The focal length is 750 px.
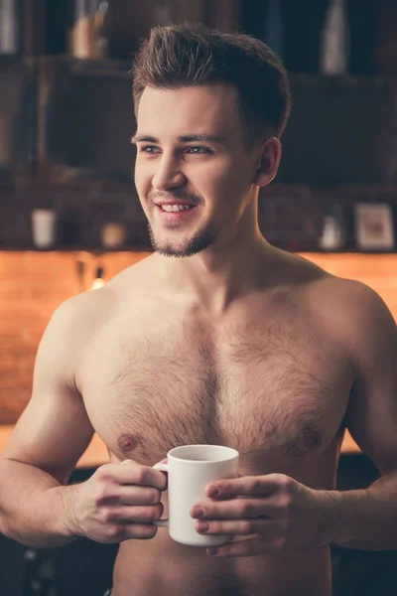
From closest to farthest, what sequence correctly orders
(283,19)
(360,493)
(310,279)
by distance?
(360,493) < (310,279) < (283,19)

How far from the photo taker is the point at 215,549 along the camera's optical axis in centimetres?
105

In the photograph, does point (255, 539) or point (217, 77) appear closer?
point (255, 539)

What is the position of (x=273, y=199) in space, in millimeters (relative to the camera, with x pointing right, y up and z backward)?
(349, 460, -3477)

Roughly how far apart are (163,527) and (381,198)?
2599mm

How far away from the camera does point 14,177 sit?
307 cm

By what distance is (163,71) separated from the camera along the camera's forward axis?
1.30 m

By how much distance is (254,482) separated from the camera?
1.04 metres

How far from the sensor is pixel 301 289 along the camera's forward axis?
1.49 m

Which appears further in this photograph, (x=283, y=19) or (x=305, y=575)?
(x=283, y=19)

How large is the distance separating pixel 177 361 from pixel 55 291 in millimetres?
2008

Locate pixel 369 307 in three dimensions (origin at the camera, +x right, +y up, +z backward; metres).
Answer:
(0.33, -0.02, -1.44)

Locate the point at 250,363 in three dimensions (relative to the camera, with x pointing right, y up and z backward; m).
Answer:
(0.10, -0.12, -1.38)

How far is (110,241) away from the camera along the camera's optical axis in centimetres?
323

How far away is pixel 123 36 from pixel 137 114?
1.82 metres

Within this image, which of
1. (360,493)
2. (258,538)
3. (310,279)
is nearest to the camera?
(258,538)

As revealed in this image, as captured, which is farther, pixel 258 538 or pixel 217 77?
pixel 217 77

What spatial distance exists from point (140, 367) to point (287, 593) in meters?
0.49

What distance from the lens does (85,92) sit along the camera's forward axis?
3.02 metres

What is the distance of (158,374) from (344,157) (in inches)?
87.6

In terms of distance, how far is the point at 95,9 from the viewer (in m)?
2.92

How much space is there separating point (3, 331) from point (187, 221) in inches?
85.9

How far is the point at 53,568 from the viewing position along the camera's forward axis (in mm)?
2279
